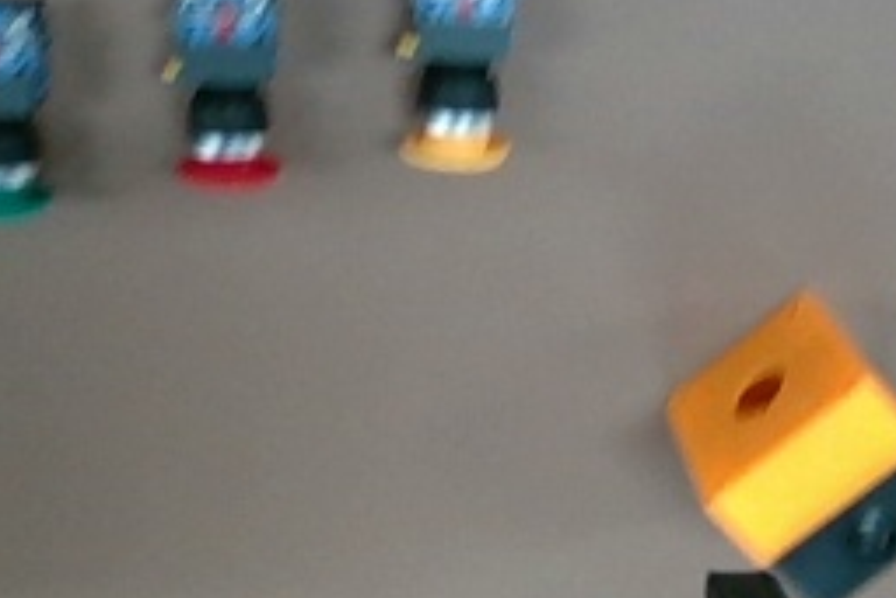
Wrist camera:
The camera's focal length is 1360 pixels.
A grasp on the orange box seen at <789, 424> requires a jaw opening of about 3.0 inches.
The orange box seen at <789, 424> lies at roughly 18.5 inches from the camera.
